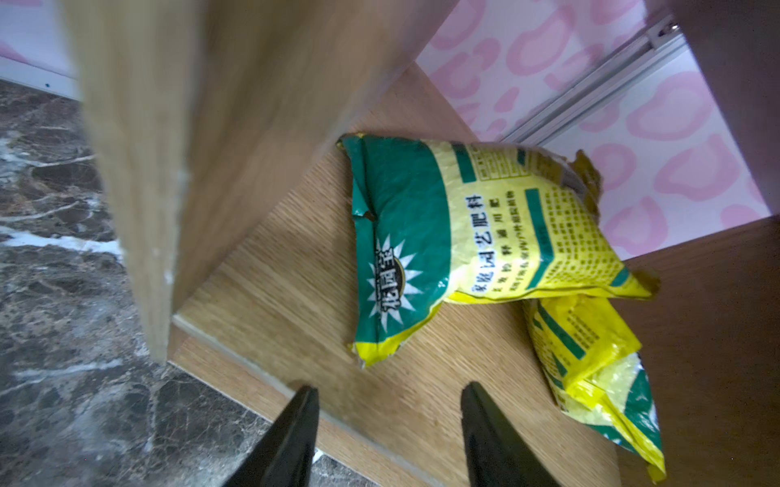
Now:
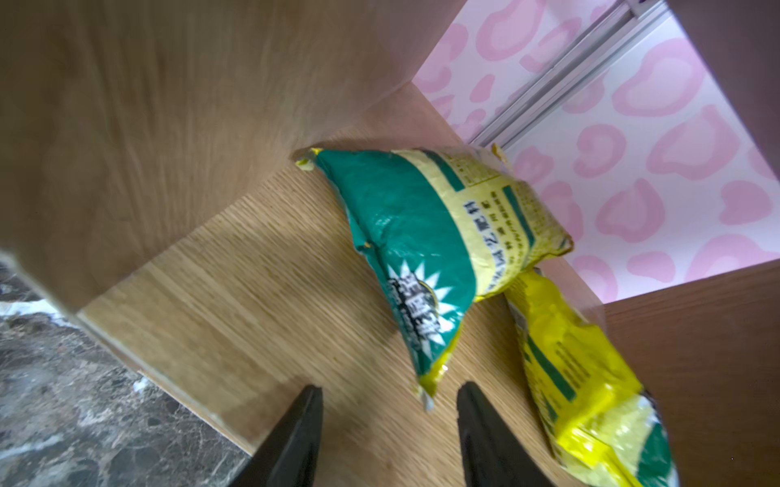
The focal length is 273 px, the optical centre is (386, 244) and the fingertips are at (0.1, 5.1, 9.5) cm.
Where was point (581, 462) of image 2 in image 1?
[583, 405]
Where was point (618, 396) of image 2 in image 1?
[621, 353]
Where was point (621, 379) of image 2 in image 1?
[626, 340]
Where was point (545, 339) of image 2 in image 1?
[557, 308]
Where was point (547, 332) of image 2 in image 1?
[560, 302]
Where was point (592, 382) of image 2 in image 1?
[601, 343]
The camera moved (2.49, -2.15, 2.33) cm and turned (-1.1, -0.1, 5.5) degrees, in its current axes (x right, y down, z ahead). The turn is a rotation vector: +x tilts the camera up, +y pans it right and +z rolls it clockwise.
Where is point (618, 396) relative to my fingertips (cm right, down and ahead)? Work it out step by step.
Match in image 1: (621, 353)
Lens distortion: small
Without the rotation = (621, 353) rotated by (1.1, 0.1, -5.5) degrees = (629, 324)
Disparity in y = 324 − 396 = -72 px
Pixels from centre = 324 − 244 = 80 px
Depth = (focal length × move down − pixels from centre × move ahead) / disparity = (273 × (-2.15) − 80 × 2.33) / (-72) = (-586.95 − 186.4) / (-72) = -773.35 / (-72) = 10.7 cm
Right of the camera ≈ 9.1 cm
Down from the camera ≈ 5.6 cm
From the fingertips = (right, down, depth) − fingertips = (9.1, 5.6, 10.7) − (0.1, 5.1, 9.5) = (9.0, 0.5, 1.2) cm
If I closed now, would that point be between the fingertips? no
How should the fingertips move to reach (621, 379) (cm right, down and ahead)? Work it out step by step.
Match in image 1: (626, 340)
Lens distortion: small
Without the rotation = (626, 340) rotated by (1.1, 0.1, -5.5) degrees = (633, 311)
Disparity in y = 311 − 379 = -68 px
Pixels from centre = 311 − 244 = 67 px
Depth = (focal length × move down − pixels from centre × move ahead) / disparity = (273 × (-2.15) − 67 × 2.33) / (-68) = (-586.95 − 156.11) / (-68) = -743.06 / (-68) = 10.9 cm
Right of the camera ≈ 9.4 cm
Down from the camera ≈ 5.0 cm
From the fingertips = (right, down, depth) − fingertips = (9.4, 5.0, 10.9) − (0.1, 5.1, 9.5) = (9.3, -0.1, 1.4) cm
If I closed now, would that point be between the fingertips? no
